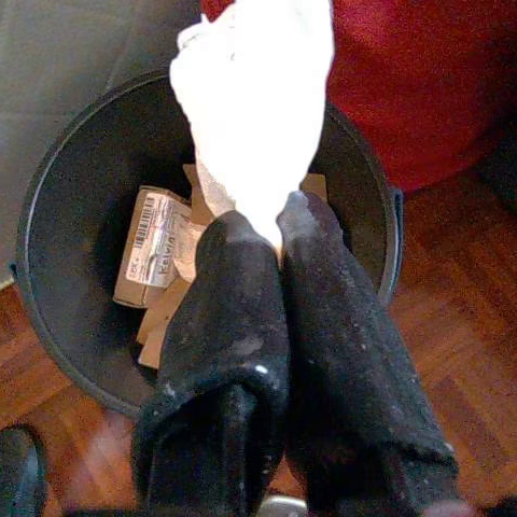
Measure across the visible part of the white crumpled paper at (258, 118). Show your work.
Physical size ≈ 3.1 cm
Edge pixels: (181, 107), (321, 128)
Size in the image = √((321 - 181)² + (128 - 107)²) = 142 px
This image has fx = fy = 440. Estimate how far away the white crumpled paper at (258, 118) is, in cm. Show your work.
Distance from the camera = focal length × physical size / size in the image = 440 × 3.1 / 142 = 9.6 cm
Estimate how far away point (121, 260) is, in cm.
46.2
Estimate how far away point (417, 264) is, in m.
0.601
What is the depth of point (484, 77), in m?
0.442
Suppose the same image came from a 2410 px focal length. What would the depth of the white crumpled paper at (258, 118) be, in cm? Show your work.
Distance from the camera = focal length × physical size / size in the image = 2410 × 3.1 / 142 = 52.6 cm
